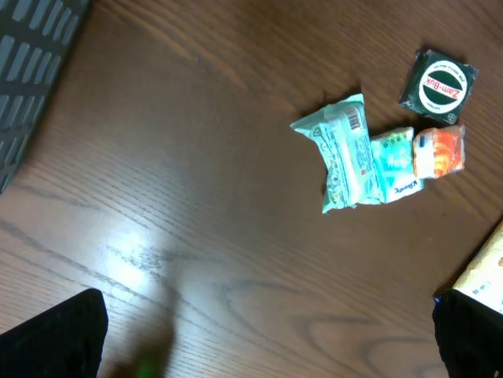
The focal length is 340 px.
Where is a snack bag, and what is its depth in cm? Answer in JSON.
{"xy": [438, 142], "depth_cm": 35.6}
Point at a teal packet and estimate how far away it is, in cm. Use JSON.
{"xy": [333, 126], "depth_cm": 34.5}
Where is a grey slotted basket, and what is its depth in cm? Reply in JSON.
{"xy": [0, 40], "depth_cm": 20.0}
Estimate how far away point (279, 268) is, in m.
0.403
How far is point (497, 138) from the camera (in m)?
0.424
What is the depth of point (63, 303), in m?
0.080
